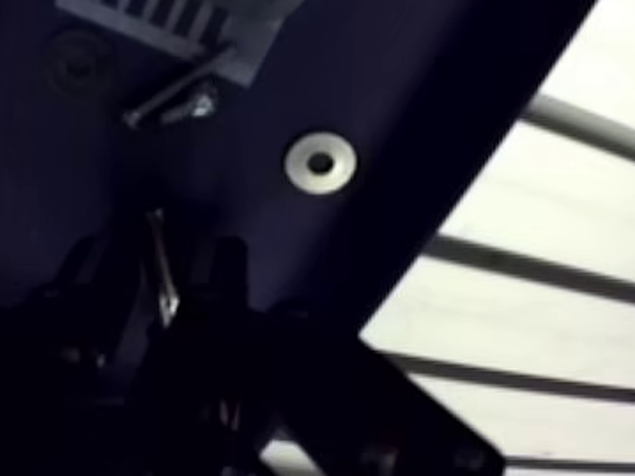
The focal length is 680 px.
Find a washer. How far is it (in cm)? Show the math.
Pixel: (321, 156)
Endpoints: (285, 163), (356, 163)
Span in pixels = 356 - 285 = 71 px
Actual span ≈ 1.8 cm
Distance = focal length * actual span / span in pixels = 680 * 1.8 / 71 = 17.2 cm
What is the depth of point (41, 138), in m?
0.166
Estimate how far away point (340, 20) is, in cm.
15.2
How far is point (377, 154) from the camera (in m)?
0.170
